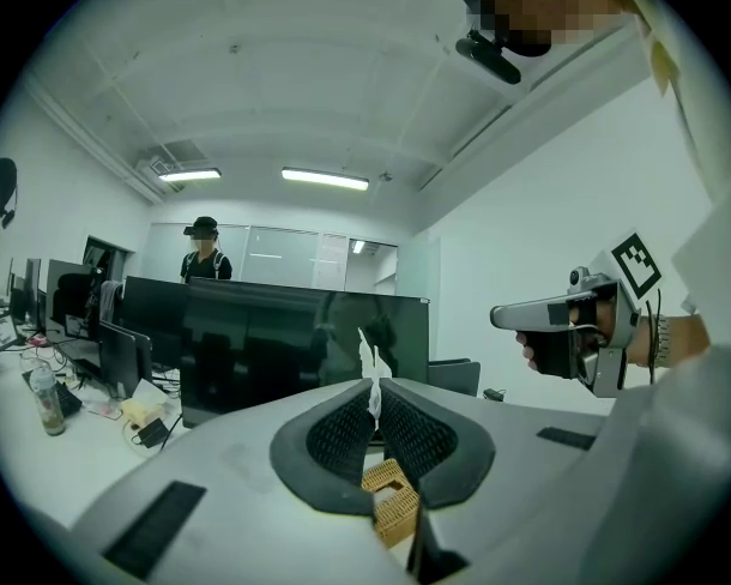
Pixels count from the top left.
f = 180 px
[INFO] point (279,289) distance to camera: 1.3 feet
[INFO] point (458,300) distance to camera: 6.2 feet
[INFO] point (263,179) distance to camera: 8.8 feet
[INFO] point (309,247) distance to camera: 9.4 feet
